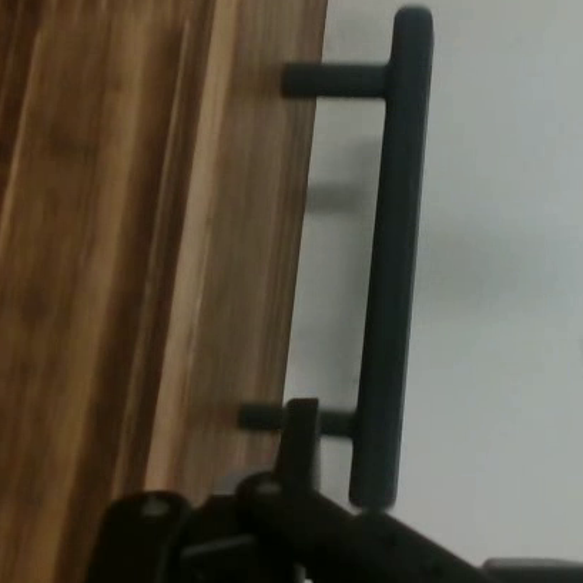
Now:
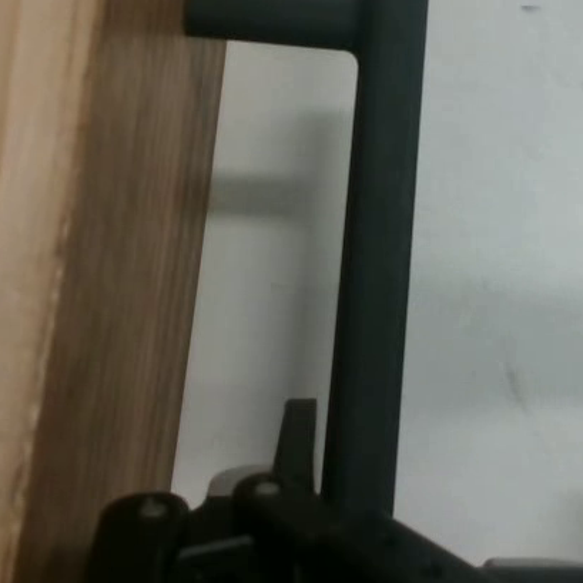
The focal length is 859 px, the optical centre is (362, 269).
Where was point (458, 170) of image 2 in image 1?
out of view
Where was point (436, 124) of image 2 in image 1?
out of view
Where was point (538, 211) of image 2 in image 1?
out of view
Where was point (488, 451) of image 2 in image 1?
out of view
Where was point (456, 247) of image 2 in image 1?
out of view
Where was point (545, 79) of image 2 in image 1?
out of view
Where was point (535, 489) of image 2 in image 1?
out of view
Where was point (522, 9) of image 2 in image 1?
out of view
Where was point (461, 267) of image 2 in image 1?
out of view
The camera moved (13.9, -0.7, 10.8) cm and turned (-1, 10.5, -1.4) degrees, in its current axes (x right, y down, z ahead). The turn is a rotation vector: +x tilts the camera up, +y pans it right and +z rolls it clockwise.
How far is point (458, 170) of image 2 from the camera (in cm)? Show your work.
Match in image 1: out of view, so can't triangulate
Estimated depth ≈ 26.0 cm
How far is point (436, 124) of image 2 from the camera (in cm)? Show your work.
Match in image 1: out of view, so can't triangulate
Estimated depth ≈ 26.4 cm
